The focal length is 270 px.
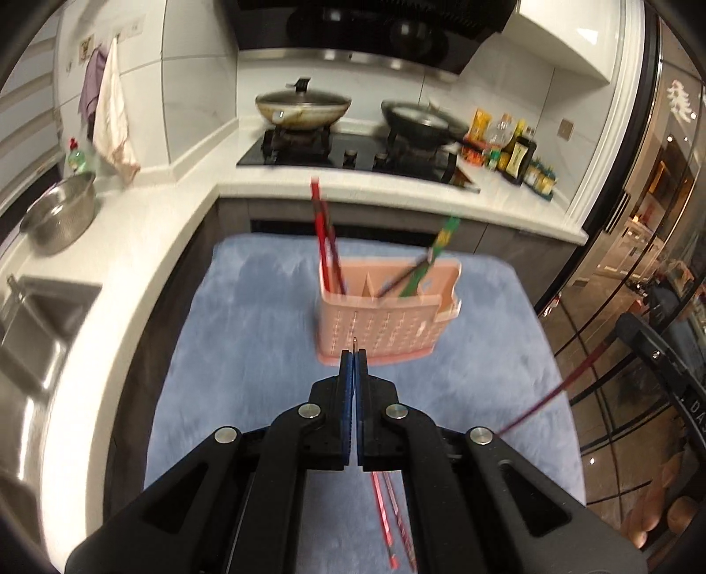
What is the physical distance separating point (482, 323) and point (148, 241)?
0.673 m

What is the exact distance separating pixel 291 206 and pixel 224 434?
0.684 m

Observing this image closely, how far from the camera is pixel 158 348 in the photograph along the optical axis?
0.397 metres

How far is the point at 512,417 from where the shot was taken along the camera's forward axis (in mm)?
345

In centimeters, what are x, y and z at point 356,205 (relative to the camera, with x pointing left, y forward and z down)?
(-0.8, 69.5, -21.4)

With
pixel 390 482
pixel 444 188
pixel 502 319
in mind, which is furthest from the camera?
pixel 444 188

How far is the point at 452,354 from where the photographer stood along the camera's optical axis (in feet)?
1.375

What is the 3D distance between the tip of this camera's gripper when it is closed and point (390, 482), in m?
0.260

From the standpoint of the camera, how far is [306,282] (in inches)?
18.98

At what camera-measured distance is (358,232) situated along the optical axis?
764 mm

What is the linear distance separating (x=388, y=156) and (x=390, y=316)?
2.336 feet

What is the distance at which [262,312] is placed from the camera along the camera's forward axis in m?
0.425

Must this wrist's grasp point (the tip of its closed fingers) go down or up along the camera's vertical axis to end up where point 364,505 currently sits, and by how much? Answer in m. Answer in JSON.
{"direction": "down", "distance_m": 0.232}

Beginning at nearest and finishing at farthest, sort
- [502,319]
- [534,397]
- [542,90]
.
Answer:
[534,397], [502,319], [542,90]

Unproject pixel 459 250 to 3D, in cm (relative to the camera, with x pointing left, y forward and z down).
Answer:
(-34.5, 83.4, -11.8)

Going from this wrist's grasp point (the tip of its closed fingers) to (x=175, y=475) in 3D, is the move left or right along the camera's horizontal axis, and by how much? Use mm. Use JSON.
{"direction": "left", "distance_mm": 45}

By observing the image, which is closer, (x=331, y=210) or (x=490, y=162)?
(x=331, y=210)

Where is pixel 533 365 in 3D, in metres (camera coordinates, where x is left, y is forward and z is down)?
(-0.341, 0.416, 0.150)

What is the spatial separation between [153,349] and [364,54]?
1126 mm

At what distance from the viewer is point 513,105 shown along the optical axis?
35.93 inches

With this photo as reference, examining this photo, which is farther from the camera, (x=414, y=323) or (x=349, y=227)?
(x=349, y=227)

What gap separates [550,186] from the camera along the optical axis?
35.13 inches

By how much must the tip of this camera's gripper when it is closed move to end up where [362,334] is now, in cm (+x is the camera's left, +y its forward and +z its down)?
(-1.2, 20.4, 2.5)

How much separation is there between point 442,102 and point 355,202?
747 mm

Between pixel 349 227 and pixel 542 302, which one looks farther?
pixel 542 302

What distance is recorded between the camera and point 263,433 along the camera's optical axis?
7.1 cm

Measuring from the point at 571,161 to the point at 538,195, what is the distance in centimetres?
24.8
